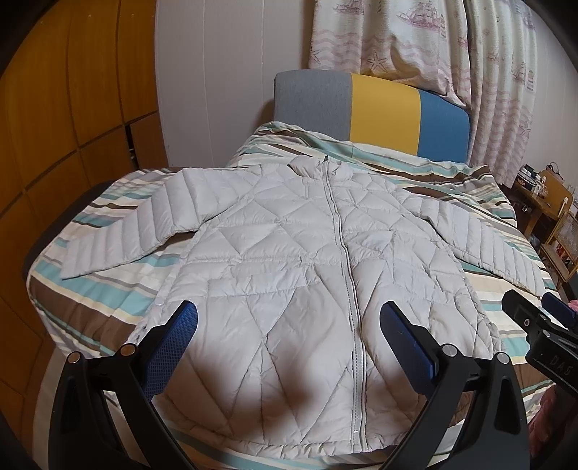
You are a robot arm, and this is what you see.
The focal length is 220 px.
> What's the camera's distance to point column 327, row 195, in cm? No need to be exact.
Around 47 centimetres
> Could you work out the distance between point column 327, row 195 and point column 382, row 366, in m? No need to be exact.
Around 0.36 metres
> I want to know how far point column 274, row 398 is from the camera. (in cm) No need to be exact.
Around 18 centimetres
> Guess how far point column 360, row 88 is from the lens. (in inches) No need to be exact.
Around 34 inches
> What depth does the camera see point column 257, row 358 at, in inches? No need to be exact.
Around 8 inches
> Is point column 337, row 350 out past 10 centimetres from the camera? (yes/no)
Yes
